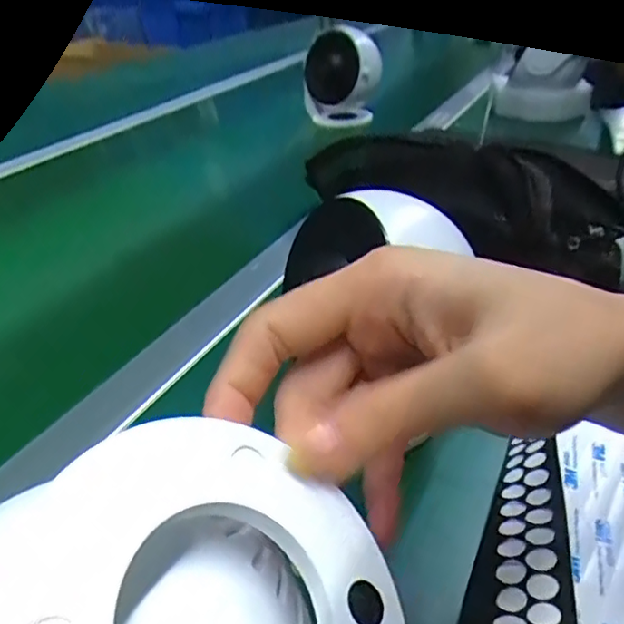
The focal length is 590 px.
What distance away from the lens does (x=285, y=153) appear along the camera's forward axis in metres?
0.983

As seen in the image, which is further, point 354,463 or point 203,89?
point 203,89

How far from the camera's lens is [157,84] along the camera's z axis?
1123mm

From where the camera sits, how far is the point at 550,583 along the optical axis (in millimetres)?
188

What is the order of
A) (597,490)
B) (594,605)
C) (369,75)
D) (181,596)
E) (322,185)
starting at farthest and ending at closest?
(369,75) → (322,185) → (597,490) → (594,605) → (181,596)

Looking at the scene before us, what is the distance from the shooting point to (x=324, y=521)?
140 mm

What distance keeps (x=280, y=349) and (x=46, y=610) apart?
78 millimetres

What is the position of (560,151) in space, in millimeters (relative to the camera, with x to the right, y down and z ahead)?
(284, -183, 678)

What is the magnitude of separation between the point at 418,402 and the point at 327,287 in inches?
1.50

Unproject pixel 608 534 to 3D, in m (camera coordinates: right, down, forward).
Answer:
(0.131, 0.098, 0.262)

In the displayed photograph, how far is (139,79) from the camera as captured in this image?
113.0 centimetres

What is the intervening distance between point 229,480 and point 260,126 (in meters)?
0.936

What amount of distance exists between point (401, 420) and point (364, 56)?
74.3 cm

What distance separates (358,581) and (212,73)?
1.066 metres

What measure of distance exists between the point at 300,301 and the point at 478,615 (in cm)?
11.5

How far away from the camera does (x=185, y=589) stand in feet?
0.427

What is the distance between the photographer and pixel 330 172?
53.0cm

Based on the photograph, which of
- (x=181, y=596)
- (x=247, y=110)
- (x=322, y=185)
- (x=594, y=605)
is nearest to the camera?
(x=181, y=596)

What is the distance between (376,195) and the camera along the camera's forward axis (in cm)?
29.6

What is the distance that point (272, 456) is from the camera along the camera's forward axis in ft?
0.466

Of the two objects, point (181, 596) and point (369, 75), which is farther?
point (369, 75)

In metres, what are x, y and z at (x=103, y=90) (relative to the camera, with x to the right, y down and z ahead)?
(-0.409, -0.436, 1.168)

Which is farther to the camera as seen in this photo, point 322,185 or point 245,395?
point 322,185
